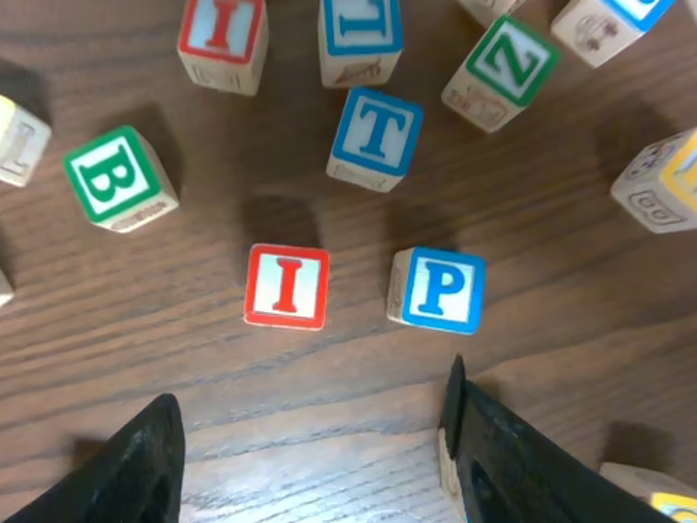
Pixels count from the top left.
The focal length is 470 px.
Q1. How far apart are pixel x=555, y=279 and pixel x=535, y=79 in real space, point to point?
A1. Approximately 8.7 centimetres.

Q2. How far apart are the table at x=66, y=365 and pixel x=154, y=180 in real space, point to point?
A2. Approximately 9.2 centimetres.

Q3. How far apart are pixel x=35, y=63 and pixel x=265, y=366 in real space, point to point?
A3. Approximately 16.9 centimetres.

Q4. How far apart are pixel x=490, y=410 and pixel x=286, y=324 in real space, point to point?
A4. Approximately 10.4 centimetres.

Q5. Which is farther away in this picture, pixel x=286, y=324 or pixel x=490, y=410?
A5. Pixel x=286, y=324.

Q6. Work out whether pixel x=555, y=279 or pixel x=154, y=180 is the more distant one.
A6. Pixel x=555, y=279.

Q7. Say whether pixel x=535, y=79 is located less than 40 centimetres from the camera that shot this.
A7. Yes.

